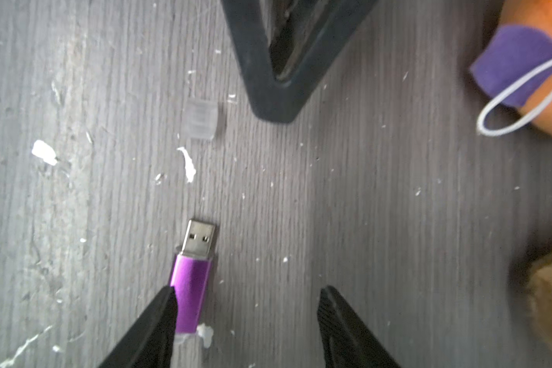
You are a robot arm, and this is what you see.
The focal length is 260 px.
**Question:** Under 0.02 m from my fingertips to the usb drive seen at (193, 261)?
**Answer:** nope

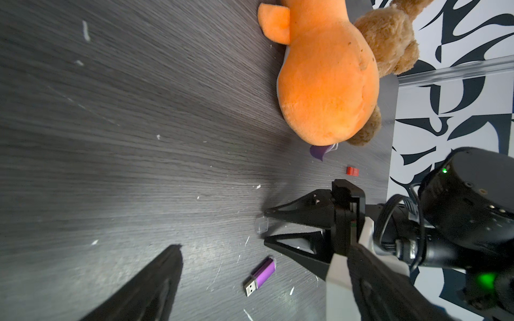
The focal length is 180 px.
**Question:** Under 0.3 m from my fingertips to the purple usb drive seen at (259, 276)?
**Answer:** yep

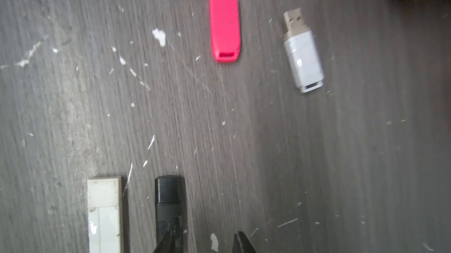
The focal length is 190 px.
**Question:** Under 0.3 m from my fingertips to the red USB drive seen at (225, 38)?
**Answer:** yep

